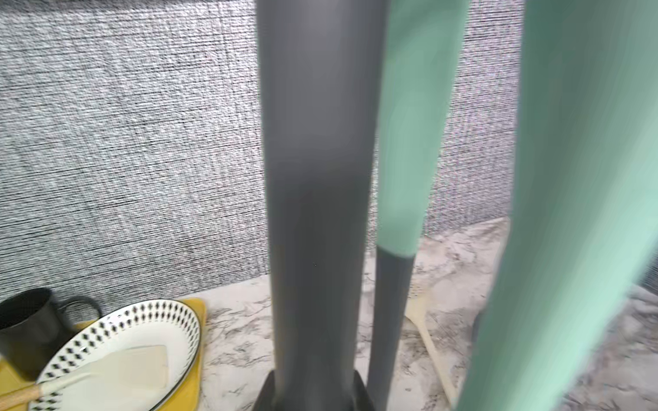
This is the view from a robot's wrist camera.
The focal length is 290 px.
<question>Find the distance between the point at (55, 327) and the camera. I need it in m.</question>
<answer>0.377 m from the camera.</answer>
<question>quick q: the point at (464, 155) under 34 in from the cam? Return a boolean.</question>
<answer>true</answer>
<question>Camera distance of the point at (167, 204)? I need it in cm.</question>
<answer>About 49.4 cm from the camera.</answer>
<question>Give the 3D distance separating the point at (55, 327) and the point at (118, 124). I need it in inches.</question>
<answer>Best guess: 11.4 in.</answer>
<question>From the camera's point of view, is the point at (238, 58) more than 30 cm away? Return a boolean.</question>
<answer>true</answer>
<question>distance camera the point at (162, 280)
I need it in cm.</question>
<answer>I'd estimate 53.5 cm.</answer>
